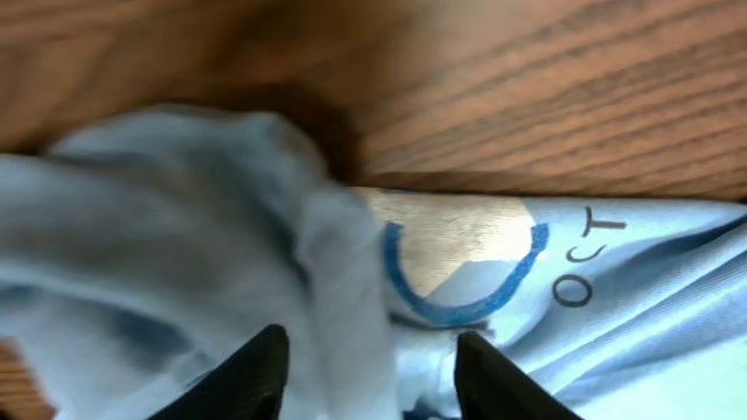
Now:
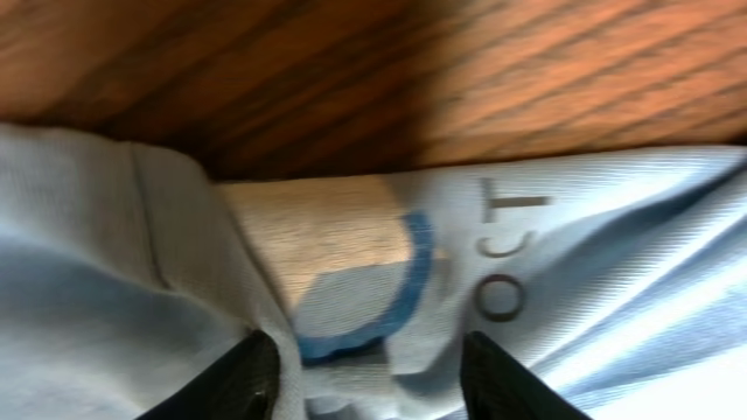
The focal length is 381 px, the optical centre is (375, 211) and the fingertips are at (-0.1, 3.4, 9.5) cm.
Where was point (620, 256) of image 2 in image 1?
[662, 268]
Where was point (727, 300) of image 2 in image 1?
[729, 306]
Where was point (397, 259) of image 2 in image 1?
[515, 257]
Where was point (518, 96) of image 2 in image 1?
[611, 156]
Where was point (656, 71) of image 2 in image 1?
[698, 152]
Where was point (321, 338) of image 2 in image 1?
[448, 308]
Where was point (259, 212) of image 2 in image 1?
[436, 215]
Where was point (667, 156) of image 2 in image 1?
[699, 206]
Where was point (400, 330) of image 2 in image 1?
[501, 309]
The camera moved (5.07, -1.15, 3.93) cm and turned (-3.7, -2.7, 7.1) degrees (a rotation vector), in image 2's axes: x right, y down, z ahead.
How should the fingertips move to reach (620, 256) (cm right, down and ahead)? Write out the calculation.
Match in image 1: (662, 268)
Lens distortion: small
Corrected for the turn = (662, 268) rotated by (3.7, 2.7, -7.1) degrees = (693, 207)
Parallax in x = 693 - 620 = 73 px
Pixels from centre = 693 - 375 = 318 px
Depth = (focal length * move right - pixels from centre * move ahead) / parallax = (381 * 5.07 - 318 * 3.93) / 73 = (1931.67 - 1249.74) / 73 = 681.93 / 73 = 9.3 cm
Right of the camera = (x - centre x) * depth / focal length = (620 - 375) * 9.3 / 381 = 6.0 cm
Down from the camera = (y - centre y) * depth / focal length = (256 - 211) * 9.3 / 381 = 1.1 cm
From the fingertips = (right, down, depth) - fingertips = (6.0, 1.1, 9.3) - (-0.1, 3.4, 9.5) = (6.1, -2.3, -0.2) cm
If I closed now, would that point be between the fingertips? no
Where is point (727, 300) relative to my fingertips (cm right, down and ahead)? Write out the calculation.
Match in image 1: (729, 306)
Lens distortion: small
Corrected for the turn = (729, 306) rotated by (3.7, 2.7, -7.1) degrees = (768, 237)
Parallax in y = 237 - 300 = -63 px
Pixels from centre = 237 - 211 = 26 px
Depth = (focal length * move down - pixels from centre * move ahead) / parallax = (381 * (-1.15) - 26 * 3.93) / (-63) = (-438.15 - 102.18) / (-63) = -540.33 / (-63) = 8.6 cm
Right of the camera = (x - centre x) * depth / focal length = (727 - 375) * 8.6 / 381 = 7.9 cm
Down from the camera = (y - centre y) * depth / focal length = (300 - 211) * 8.6 / 381 = 2.0 cm
From the fingertips = (right, down, depth) - fingertips = (7.9, 2.0, 8.6) - (-0.1, 3.4, 9.5) = (8.0, -1.4, -0.9) cm
If I closed now, would that point be between the fingertips? no
